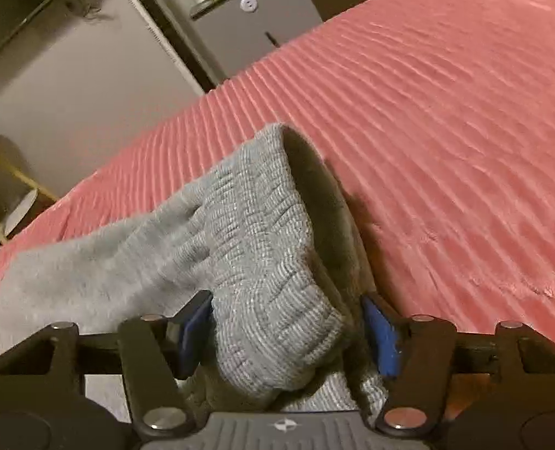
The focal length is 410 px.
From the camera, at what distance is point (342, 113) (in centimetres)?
33.8

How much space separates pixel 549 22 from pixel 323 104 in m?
0.23

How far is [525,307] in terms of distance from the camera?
0.15m

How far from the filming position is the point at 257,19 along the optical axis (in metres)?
1.31

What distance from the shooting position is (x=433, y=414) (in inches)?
2.29

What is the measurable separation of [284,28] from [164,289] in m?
1.37

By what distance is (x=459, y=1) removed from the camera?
0.38 meters

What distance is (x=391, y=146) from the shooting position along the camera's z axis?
0.893 feet

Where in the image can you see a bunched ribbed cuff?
(275,270)

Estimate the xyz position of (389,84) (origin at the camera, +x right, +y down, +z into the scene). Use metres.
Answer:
(0.097, -0.122, 0.331)

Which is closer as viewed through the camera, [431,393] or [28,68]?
[431,393]

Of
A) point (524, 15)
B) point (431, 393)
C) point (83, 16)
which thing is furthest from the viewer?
point (83, 16)

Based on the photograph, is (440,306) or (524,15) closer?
(440,306)

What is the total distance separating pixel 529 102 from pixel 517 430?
247mm

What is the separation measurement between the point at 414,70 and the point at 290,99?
13.6cm

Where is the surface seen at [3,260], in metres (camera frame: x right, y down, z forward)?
(-0.475, 0.066, 0.593)

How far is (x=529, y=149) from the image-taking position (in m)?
0.20

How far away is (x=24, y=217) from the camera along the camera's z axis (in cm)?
180.4
